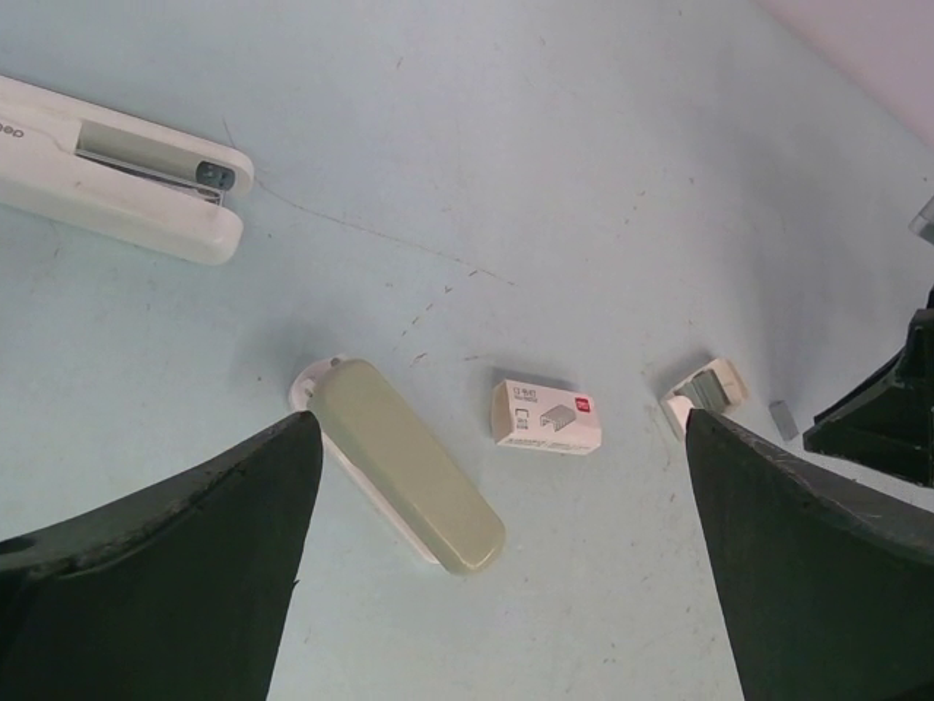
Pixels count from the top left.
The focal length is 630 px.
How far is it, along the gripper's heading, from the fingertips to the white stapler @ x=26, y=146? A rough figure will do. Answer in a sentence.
Ignoring sideways offset, the white stapler @ x=26, y=146 is ahead of the fingertips along the tool axis by 5 inches.
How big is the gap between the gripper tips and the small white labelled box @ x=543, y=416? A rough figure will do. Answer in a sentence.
The distance from the fingertips to the small white labelled box is 6 inches.
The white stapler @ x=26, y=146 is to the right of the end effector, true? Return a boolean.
False
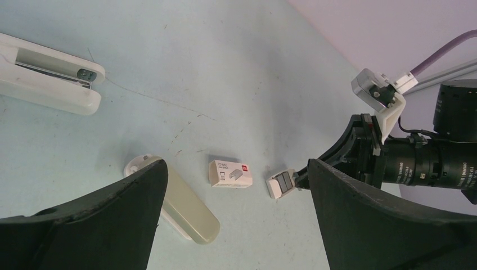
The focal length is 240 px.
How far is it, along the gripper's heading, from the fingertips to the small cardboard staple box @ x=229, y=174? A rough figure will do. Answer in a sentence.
Ignoring sideways offset, the small cardboard staple box is ahead of the fingertips along the tool axis by 3 inches.
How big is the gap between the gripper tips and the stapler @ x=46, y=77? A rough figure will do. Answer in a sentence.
The distance from the fingertips to the stapler @ x=46, y=77 is 7 inches.
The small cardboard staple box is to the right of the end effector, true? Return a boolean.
False
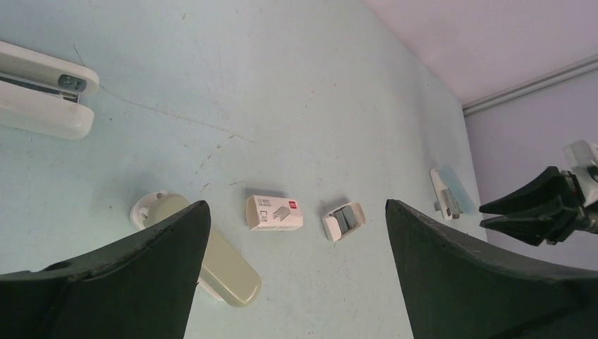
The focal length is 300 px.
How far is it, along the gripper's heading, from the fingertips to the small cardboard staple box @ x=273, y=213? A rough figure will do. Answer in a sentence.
Ignoring sideways offset, the small cardboard staple box @ x=273, y=213 is ahead of the fingertips along the tool axis by 3 inches.
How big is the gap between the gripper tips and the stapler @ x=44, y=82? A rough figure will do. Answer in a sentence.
The distance from the fingertips to the stapler @ x=44, y=82 is 7 inches.
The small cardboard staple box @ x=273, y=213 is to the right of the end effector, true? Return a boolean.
False
